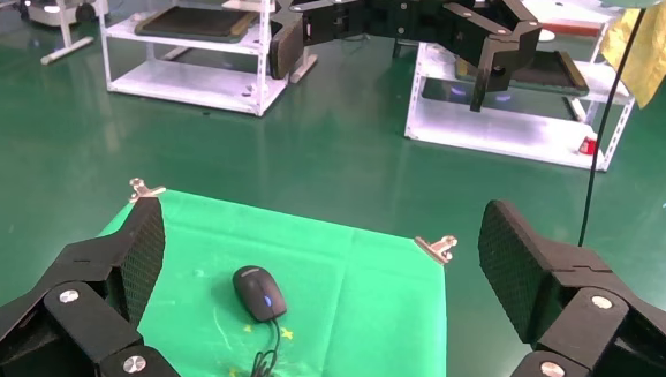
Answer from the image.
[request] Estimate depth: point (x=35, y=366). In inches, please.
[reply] It's about 3.7 inches away.
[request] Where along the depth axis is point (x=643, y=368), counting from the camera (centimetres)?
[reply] It's about 10.4 centimetres away.
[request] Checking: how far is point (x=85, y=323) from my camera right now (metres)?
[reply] About 0.094 metres from the camera.
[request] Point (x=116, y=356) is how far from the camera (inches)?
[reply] Roughly 3.4 inches.
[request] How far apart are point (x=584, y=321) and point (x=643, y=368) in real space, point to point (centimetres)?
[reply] They're about 1.5 centimetres apart.
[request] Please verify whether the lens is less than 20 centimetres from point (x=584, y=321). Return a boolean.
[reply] true
